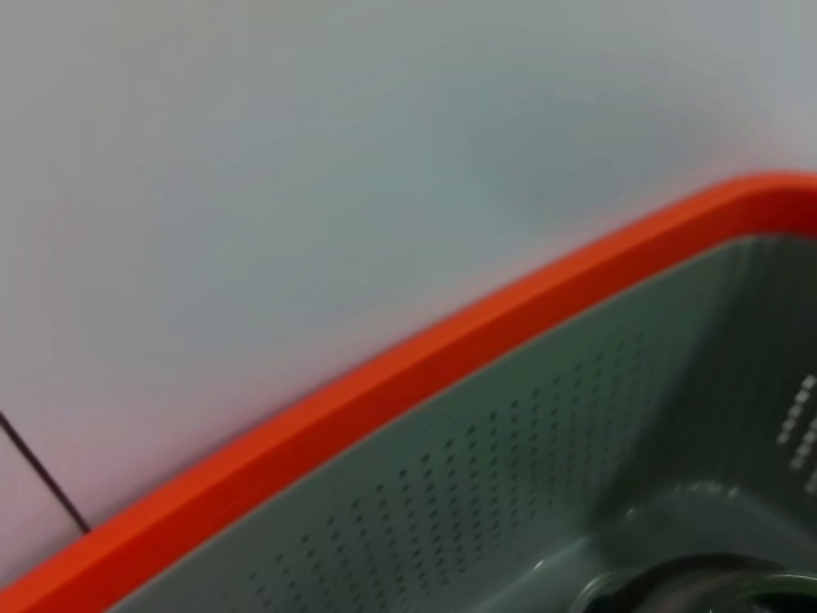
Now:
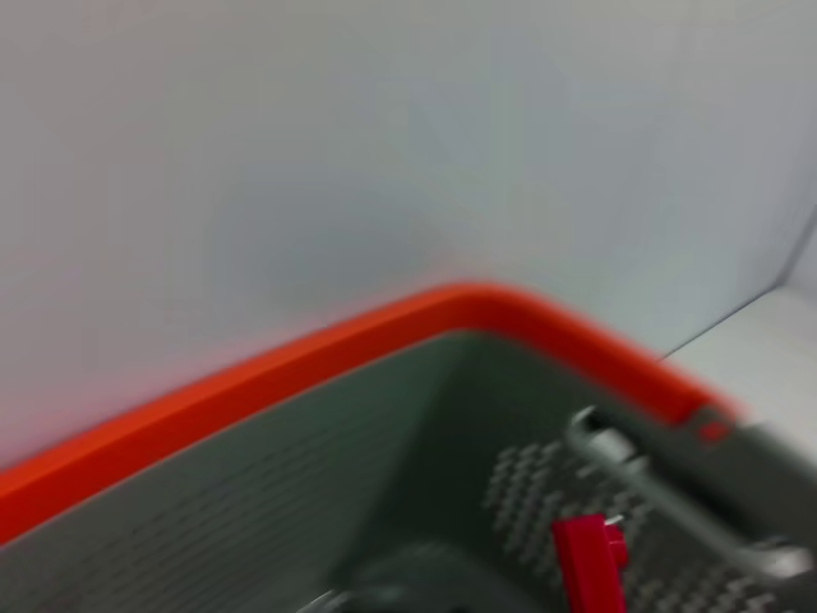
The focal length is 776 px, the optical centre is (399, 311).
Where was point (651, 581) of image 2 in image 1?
out of view
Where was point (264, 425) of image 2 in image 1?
[513, 370]
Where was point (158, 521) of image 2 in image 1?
[405, 478]
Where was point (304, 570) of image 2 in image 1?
[563, 511]
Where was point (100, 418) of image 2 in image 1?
[333, 375]
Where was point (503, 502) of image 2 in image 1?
[805, 436]
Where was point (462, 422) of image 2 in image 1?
[751, 345]
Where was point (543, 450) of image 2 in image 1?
out of view
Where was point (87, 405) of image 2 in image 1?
[318, 362]
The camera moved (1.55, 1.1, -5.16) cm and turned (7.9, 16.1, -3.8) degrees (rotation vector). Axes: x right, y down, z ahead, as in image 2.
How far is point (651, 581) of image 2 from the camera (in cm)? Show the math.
Match in image 1: out of view, so can't triangulate
Estimated depth: about 37.8 cm
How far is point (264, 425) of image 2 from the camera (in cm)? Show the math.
Match in image 1: (513, 370)
Lens distortion: small
Corrected for the turn = (513, 370) rotated by (-7.9, -16.1, 3.8) degrees = (285, 480)
Disparity in y = 480 - 425 = 55 px
Pixels from centre = 480 - 311 = 169 px
Depth = (focal length * move down - pixels from centre * move ahead) / disparity = (776 * 1.1 - 169 * (-5.16)) / 55 = (853.6 - (-872.04)) / 55 = 1725.64 / 55 = 31.4 cm
